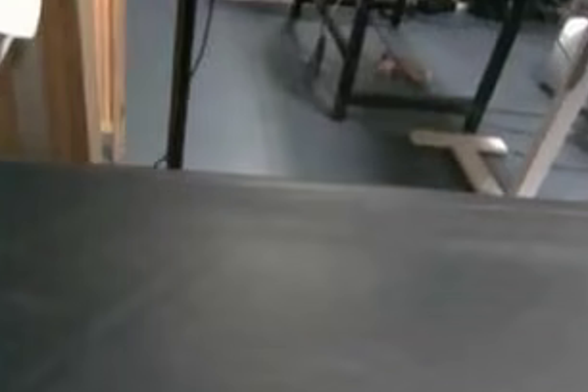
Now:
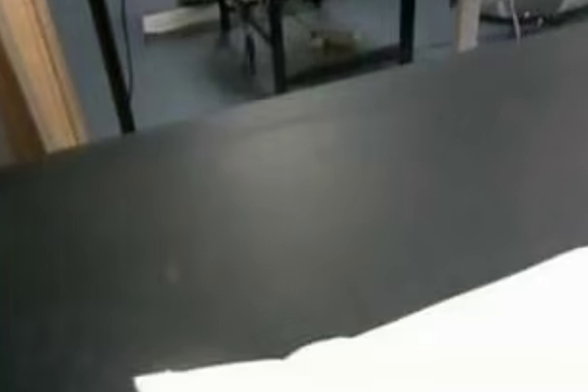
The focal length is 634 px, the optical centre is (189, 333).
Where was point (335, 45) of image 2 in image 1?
[406, 75]
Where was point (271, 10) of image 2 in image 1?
[359, 18]
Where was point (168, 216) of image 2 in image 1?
[287, 363]
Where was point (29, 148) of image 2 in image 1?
[66, 104]
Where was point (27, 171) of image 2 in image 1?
[74, 187]
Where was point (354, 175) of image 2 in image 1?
out of view
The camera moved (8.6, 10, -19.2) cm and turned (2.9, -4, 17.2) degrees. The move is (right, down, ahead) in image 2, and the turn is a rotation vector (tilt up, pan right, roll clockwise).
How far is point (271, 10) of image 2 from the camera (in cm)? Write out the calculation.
Same point in image 1: (359, 18)
Lens distortion: small
Without the rotation = (359, 18) rotated by (-2.9, 4, -17.2) degrees = (306, 10)
Disparity in x = 306 - 271 = 35 px
Pixels from centre = 306 - 189 = 117 px
Depth = (focal length * move right - pixels from centre * move ahead) / disparity = (634 * 8.6 - 117 * (-19.2)) / 35 = (5452.4 - (-2246.4)) / 35 = 7698.8 / 35 = 220.0 cm
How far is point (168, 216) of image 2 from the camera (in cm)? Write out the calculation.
Same point in image 1: (287, 363)
Lens distortion: small
Without the rotation = (287, 363) rotated by (-2.9, 4, -17.2) degrees = (342, 358)
Disparity in x = 342 - 168 = 174 px
Pixels from centre = 342 - 189 = 153 px
Depth = (focal length * move right - pixels from centre * move ahead) / disparity = (634 * 8.6 - 153 * (-19.2)) / 174 = (5452.4 - (-2937.6)) / 174 = 8390 / 174 = 48.2 cm
